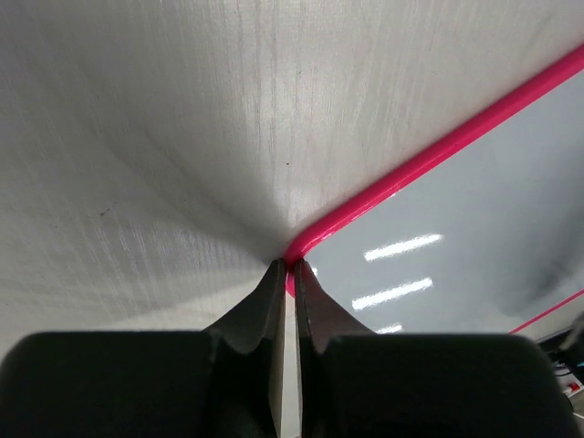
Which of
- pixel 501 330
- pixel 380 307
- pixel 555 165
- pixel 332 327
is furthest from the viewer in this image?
pixel 501 330

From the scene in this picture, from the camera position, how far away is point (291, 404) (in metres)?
0.254

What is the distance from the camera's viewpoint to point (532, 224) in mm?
202

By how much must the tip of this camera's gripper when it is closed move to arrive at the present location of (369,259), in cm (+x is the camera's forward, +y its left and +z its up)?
(1.9, -3.7, 0.1)

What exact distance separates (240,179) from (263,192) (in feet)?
0.034

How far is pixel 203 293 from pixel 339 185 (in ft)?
0.227

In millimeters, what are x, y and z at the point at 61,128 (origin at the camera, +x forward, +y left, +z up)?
(87, 57, 24)

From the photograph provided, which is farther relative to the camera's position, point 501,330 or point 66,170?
point 501,330

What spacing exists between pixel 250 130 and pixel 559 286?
31.5 cm

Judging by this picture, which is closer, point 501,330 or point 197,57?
point 197,57

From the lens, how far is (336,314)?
3.44 inches

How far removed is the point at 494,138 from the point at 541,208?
0.080 m

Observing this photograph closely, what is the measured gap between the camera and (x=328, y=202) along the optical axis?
0.134 metres

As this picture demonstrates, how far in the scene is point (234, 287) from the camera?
0.488 feet

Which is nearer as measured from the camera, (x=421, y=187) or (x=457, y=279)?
(x=421, y=187)

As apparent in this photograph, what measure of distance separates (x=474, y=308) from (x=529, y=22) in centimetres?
20.9

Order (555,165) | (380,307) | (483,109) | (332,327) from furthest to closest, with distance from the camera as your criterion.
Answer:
(380,307)
(555,165)
(483,109)
(332,327)

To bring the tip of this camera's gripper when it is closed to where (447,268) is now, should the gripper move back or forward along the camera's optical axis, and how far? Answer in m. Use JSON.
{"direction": "forward", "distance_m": 0.052}

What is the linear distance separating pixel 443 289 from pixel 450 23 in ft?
0.529

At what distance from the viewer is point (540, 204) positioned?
0.627ft

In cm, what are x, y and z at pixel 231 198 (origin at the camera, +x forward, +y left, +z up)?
(11.8, 2.1, 0.9)

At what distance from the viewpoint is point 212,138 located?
10.2cm

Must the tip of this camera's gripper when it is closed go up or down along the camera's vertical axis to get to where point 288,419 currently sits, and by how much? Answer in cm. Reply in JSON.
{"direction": "down", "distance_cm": 13.3}

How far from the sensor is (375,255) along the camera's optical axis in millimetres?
168

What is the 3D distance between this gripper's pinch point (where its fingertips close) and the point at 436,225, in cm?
7.4

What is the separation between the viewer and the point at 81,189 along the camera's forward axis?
3.87 inches

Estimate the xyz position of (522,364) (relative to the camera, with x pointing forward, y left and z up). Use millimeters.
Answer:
(31, -20, -12)
